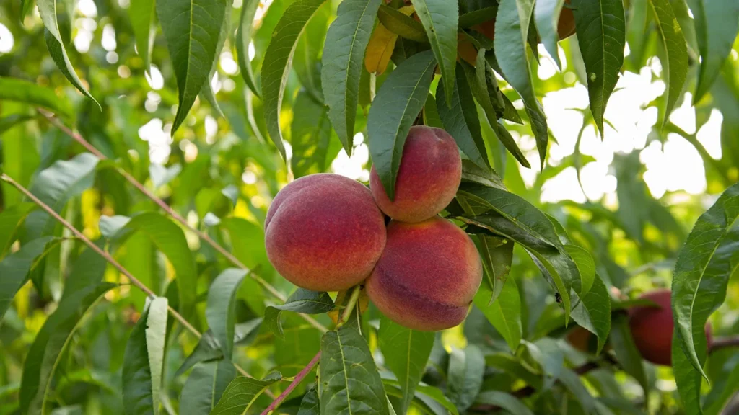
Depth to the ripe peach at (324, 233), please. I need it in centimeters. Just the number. 54.6
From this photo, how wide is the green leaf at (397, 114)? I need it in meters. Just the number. 0.025
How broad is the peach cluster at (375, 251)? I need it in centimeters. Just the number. 12.0
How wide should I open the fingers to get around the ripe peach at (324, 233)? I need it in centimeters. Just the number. 6.7
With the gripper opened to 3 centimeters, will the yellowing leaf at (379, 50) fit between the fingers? yep
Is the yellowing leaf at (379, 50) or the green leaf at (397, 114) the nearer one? green leaf
